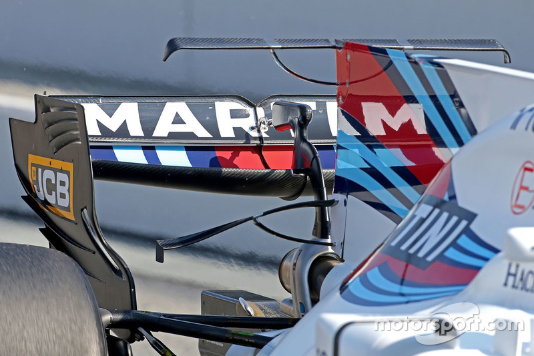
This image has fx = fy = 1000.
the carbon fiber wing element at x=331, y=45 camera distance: 2.48m
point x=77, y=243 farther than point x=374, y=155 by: 0.44m
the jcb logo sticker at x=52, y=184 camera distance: 2.73m
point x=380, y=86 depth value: 2.21m
